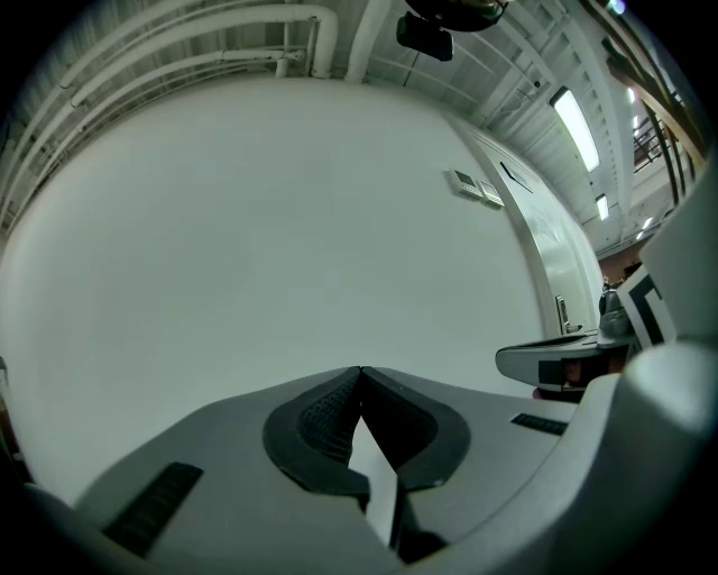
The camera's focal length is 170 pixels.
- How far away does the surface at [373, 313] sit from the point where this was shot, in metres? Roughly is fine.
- 0.22 metres
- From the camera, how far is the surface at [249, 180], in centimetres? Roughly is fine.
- 23 centimetres
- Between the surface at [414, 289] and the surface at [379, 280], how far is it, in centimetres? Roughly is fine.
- 6 centimetres
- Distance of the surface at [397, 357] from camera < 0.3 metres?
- yes
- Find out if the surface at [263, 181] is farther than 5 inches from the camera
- yes
